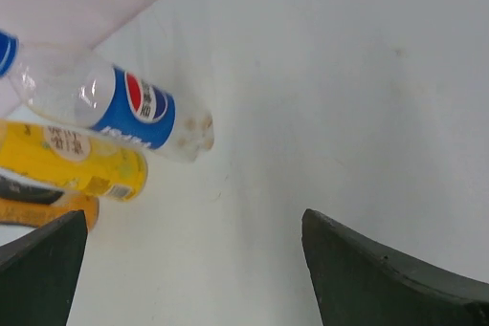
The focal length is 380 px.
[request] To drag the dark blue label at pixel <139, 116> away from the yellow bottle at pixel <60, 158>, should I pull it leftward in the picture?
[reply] no
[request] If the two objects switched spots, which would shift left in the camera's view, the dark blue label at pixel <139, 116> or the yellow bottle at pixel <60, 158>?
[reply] the dark blue label
